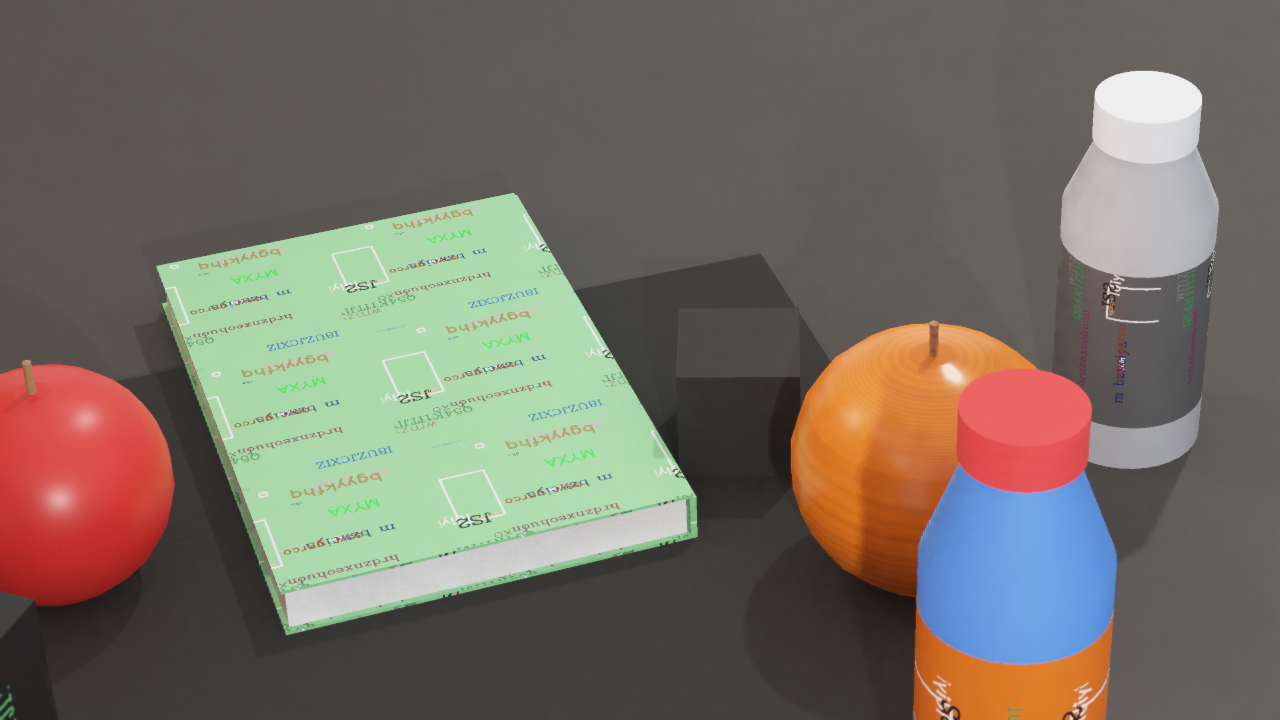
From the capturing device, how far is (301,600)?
81.6 cm

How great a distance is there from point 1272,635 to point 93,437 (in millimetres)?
330

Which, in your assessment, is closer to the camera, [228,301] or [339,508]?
[339,508]

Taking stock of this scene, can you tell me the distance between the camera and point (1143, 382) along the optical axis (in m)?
0.85

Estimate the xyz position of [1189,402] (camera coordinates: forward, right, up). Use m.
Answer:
(0.867, 0.163, -0.013)

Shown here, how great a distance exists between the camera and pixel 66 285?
3.199ft

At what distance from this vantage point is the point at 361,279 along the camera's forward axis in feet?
3.08

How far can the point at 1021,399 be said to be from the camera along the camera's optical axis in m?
0.66

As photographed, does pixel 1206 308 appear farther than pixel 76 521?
Yes

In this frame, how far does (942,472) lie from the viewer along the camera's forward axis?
2.549ft

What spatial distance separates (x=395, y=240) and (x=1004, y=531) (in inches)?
13.73

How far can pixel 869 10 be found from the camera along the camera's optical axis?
43.90 inches

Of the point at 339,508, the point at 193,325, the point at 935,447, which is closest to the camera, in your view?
the point at 935,447

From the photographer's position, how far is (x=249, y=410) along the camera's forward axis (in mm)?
881

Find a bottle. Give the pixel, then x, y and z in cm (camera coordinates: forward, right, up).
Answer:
[1016,562], at (66.0, 8.5, -4.6)

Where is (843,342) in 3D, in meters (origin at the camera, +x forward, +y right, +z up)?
(0.932, 0.065, 0.006)

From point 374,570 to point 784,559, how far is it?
0.387 feet

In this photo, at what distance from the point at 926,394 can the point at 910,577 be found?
0.168 ft
